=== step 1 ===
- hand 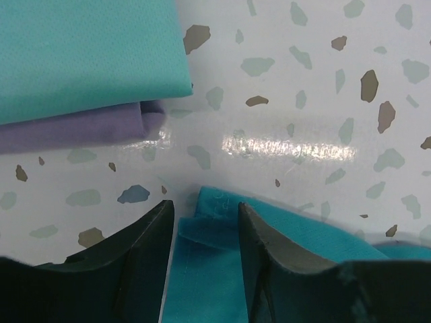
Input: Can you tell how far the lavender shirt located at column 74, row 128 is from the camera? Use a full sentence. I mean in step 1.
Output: Relative to the camera, the lavender shirt located at column 74, row 128 sits at a depth of 0.129 metres.
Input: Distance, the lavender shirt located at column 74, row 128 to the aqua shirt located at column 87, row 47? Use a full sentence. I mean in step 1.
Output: The straight-line distance between the lavender shirt located at column 74, row 128 and the aqua shirt located at column 87, row 47 is 0.043 metres.
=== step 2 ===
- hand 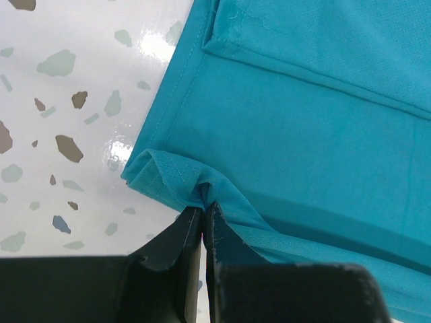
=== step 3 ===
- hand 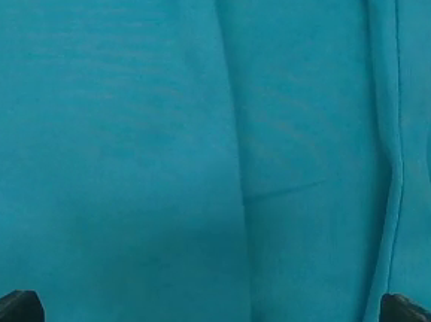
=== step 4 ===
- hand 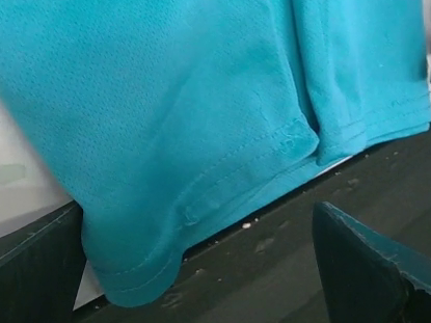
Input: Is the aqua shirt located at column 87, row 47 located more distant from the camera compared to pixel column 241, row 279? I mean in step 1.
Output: No
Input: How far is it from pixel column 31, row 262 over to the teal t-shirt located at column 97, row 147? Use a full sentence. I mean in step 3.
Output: The segment joining pixel column 31, row 262 and the teal t-shirt located at column 97, row 147 has a length of 0.045 metres.
